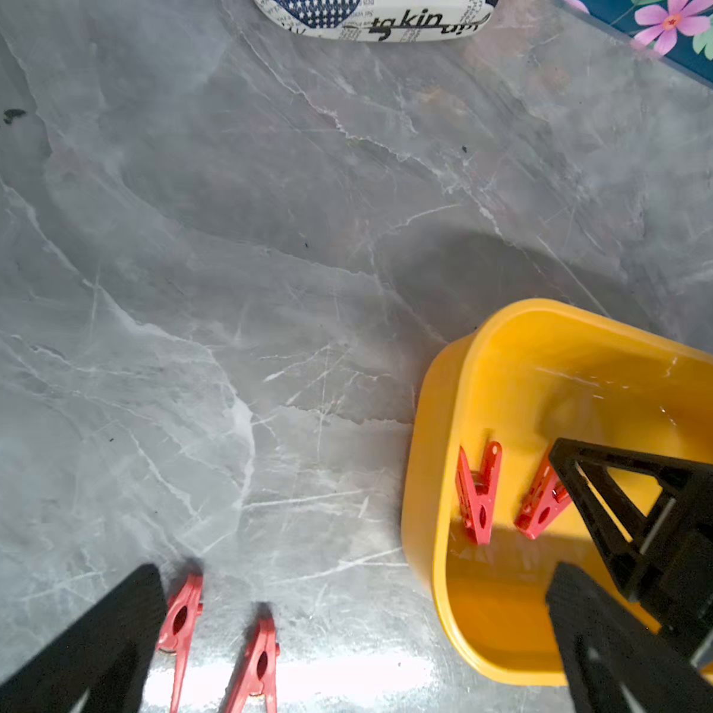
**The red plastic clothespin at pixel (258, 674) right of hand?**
No.

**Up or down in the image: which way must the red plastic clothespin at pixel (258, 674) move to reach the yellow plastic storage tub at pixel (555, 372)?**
Up.

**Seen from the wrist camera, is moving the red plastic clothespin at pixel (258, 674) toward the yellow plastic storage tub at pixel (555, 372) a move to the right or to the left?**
Right.

